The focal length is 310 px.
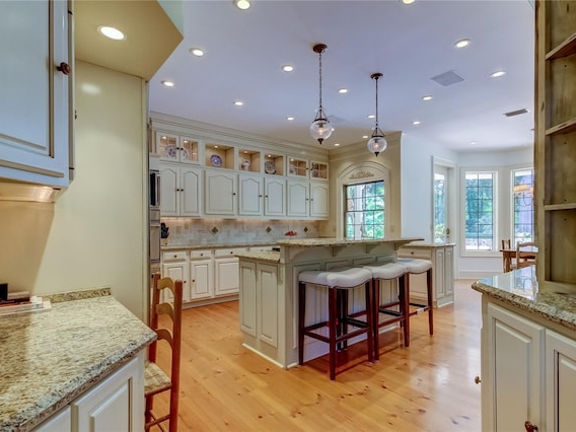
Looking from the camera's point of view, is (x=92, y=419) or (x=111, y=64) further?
(x=111, y=64)

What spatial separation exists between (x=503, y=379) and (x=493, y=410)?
18 centimetres

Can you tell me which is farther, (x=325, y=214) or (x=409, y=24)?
(x=325, y=214)

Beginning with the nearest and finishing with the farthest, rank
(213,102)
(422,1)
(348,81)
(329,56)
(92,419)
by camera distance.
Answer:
(92,419) → (422,1) → (329,56) → (348,81) → (213,102)

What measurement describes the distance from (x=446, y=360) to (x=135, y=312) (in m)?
2.69

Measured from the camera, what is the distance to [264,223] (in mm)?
6072

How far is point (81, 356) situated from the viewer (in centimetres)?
96

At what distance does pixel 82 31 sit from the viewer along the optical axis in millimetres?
1512

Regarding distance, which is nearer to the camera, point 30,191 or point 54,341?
point 54,341

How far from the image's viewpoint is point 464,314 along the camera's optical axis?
13.9 feet

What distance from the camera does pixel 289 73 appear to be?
10.7 feet

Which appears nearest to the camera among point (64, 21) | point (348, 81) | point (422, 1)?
point (64, 21)

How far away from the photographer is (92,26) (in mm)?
1486

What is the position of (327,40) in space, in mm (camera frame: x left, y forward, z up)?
(-340, 2666, 1529)

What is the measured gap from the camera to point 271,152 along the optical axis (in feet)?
19.2

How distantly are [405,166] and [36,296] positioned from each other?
5333 mm

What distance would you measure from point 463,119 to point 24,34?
5364mm

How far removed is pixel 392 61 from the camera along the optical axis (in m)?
3.03

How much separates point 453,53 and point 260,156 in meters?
3.53

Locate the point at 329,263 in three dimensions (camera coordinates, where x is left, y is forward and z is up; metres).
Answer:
(-0.40, 3.02, -0.46)

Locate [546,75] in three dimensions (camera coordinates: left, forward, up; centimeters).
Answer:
(-112, 133, 61)

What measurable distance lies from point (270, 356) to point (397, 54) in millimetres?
3090

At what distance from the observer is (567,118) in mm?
1298
